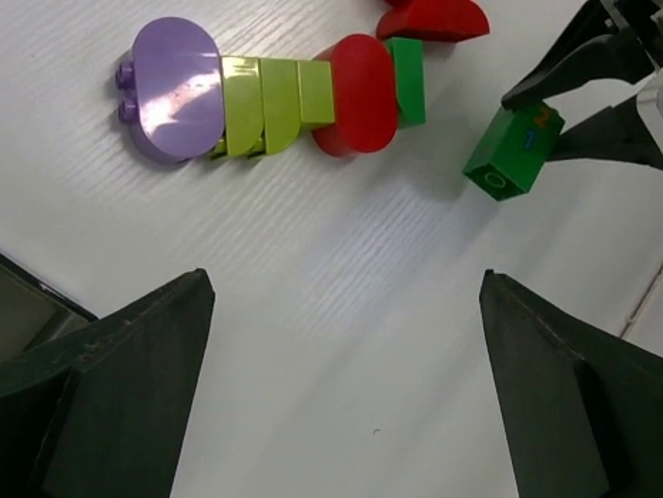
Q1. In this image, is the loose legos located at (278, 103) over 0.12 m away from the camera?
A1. yes

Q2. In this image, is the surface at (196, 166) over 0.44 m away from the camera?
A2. no

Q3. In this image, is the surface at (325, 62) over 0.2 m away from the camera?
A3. yes

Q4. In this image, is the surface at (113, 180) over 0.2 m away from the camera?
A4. yes

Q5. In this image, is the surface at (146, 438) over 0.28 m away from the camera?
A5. no

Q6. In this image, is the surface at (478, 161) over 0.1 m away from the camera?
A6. yes

